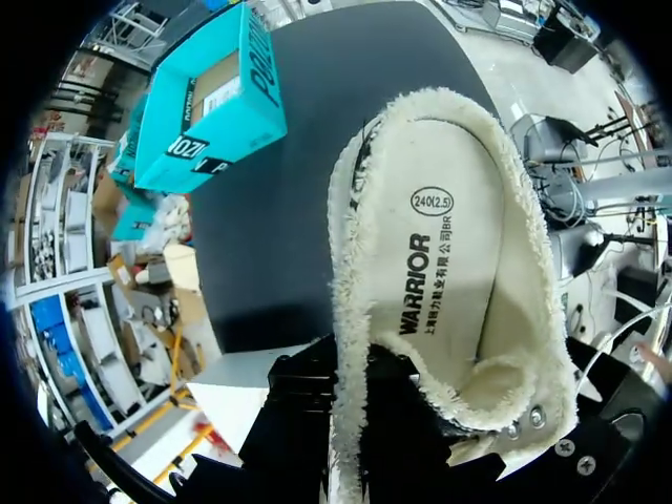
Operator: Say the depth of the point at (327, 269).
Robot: Roughly 37 cm
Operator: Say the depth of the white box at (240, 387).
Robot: Roughly 27 cm
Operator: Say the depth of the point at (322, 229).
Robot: Roughly 36 cm
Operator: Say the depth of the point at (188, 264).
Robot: Roughly 113 cm
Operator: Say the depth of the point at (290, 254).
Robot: Roughly 38 cm
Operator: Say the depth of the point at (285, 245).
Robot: Roughly 38 cm
